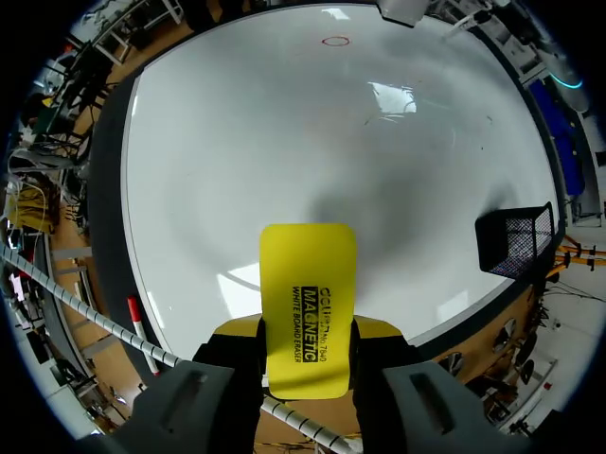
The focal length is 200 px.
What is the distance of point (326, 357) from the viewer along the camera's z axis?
0.285ft

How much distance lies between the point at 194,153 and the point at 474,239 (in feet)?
1.174

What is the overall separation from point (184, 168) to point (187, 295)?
148 millimetres

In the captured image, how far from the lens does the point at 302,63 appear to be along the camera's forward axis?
0.189 m

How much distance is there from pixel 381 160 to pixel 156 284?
30.4cm

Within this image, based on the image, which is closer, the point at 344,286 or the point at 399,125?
the point at 344,286

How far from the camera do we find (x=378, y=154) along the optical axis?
7.44 inches

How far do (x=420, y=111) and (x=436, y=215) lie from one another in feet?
0.436

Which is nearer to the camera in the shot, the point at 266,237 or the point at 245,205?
the point at 266,237

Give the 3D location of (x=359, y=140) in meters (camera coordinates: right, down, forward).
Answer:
(0.054, -0.095, 0.189)

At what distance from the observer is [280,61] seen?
189 mm

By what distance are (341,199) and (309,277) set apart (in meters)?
0.116

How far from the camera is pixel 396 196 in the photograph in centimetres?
18.9

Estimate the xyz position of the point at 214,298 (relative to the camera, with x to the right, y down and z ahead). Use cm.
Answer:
(-10.3, 7.4, 19.4)

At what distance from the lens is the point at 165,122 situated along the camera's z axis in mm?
192

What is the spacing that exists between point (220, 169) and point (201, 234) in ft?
0.236

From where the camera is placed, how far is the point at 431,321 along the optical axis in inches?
7.52

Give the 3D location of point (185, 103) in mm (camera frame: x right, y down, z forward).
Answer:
(-167, -174, 192)

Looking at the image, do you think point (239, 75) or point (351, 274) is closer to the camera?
point (351, 274)

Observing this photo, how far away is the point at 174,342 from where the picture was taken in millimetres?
196

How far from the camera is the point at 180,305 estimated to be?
0.639ft
